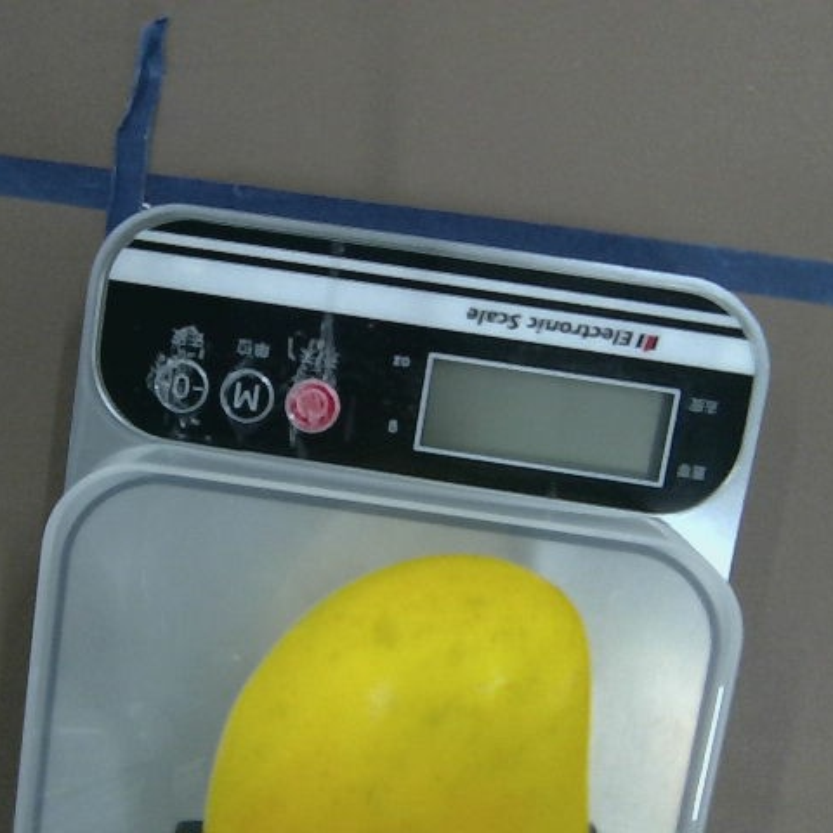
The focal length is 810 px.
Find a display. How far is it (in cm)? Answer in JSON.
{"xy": [545, 422], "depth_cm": 17.6}
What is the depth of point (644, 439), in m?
0.176
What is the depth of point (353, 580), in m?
0.166
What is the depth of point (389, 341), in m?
0.175
